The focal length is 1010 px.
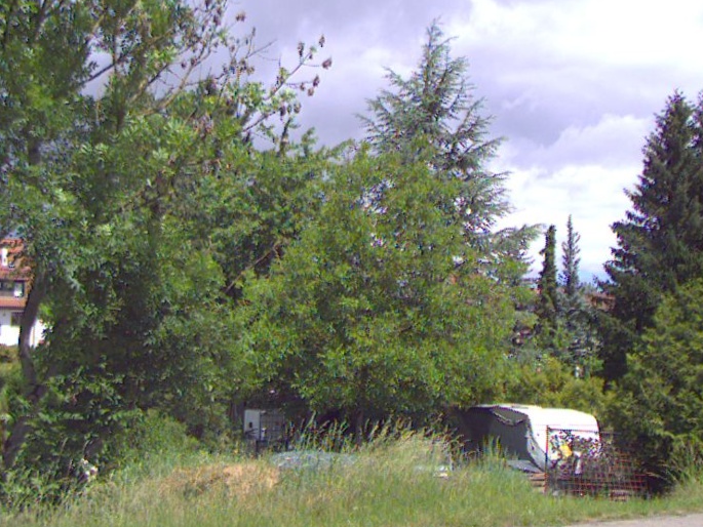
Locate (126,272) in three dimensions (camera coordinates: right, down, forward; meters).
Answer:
(-2.72, 0.09, 12.00)

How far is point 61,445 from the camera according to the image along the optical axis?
11.7m

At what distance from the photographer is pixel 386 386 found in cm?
2570

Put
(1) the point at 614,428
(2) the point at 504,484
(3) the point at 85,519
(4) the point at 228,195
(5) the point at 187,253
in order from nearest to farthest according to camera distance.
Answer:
1. (3) the point at 85,519
2. (5) the point at 187,253
3. (2) the point at 504,484
4. (1) the point at 614,428
5. (4) the point at 228,195

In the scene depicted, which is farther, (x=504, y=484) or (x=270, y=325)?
(x=270, y=325)

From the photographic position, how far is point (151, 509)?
9.31m

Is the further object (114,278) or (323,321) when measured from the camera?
(323,321)

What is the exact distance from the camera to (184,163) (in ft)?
41.1

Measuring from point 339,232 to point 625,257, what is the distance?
99.8 feet

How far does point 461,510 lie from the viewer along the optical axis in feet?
35.7

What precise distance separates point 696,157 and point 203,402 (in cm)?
4281

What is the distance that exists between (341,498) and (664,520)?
3526 millimetres

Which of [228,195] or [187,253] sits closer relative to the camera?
[187,253]

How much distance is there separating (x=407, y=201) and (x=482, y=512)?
65.9 feet

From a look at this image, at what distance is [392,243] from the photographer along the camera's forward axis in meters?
28.2

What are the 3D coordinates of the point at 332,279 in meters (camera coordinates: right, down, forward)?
(-0.59, 0.43, 28.46)

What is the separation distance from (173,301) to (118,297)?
88 centimetres

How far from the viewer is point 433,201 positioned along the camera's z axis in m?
28.4

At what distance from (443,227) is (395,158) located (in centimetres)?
487

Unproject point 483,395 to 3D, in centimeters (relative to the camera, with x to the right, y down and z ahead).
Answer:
(422, 414, 3335)

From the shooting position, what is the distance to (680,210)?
4994cm

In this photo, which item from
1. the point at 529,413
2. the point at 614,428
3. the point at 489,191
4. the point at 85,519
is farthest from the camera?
the point at 489,191

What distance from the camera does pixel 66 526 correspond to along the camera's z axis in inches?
342
